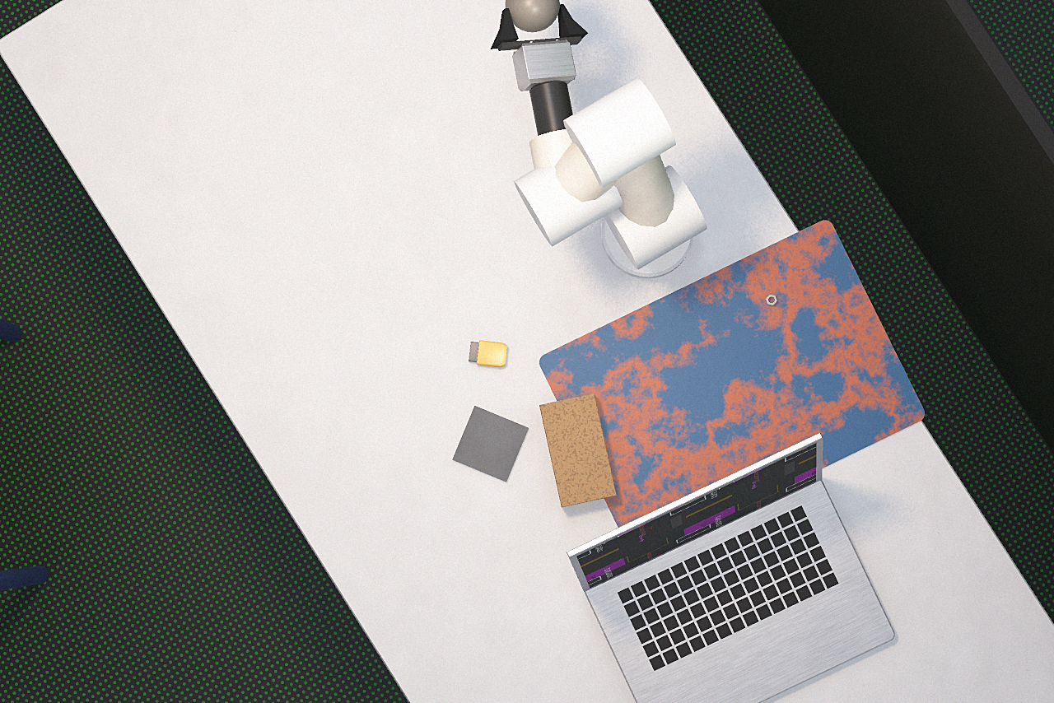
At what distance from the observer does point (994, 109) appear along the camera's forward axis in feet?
9.60

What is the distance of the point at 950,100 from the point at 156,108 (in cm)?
102.9

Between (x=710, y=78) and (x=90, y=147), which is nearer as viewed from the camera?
(x=90, y=147)

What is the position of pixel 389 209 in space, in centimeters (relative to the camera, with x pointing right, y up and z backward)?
(-17.9, 18.5, -315.6)

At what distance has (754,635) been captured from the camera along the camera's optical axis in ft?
10.20

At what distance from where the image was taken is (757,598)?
10.207 feet

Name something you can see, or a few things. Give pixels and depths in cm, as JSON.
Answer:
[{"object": "tile", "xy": [490, 444], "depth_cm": 313.3}, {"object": "laptop", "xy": [734, 587], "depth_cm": 311.2}]

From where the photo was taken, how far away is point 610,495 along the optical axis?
3100 millimetres

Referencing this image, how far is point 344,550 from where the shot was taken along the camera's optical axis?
312.8 cm

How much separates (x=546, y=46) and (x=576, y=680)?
818 millimetres

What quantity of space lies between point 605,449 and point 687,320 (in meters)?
0.20

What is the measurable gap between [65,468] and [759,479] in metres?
1.28

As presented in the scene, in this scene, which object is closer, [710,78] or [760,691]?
[760,691]

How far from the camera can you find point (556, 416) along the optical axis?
3.11 meters

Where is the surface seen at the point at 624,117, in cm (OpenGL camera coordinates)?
(11.2, 27.0, -278.4)

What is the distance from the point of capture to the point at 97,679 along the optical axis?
3748 mm

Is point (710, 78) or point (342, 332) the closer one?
point (342, 332)

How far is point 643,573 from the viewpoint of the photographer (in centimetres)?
311.4
